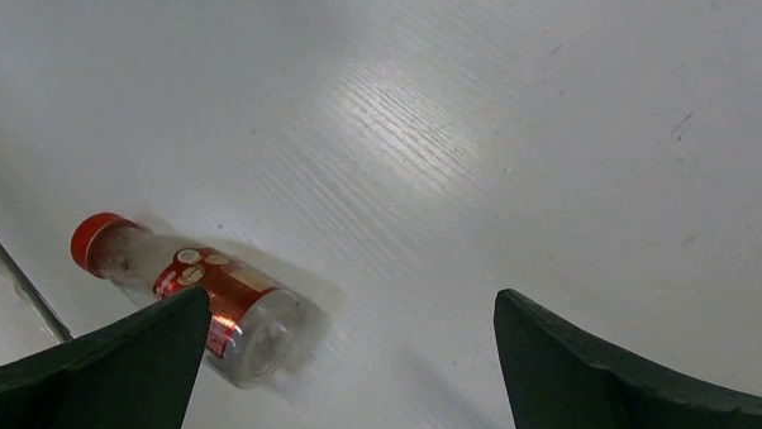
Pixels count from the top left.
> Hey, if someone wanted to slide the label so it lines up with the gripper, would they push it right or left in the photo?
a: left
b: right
b
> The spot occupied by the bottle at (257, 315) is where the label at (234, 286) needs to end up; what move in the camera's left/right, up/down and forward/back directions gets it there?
right 0.013 m / down 0.014 m / back 0.004 m
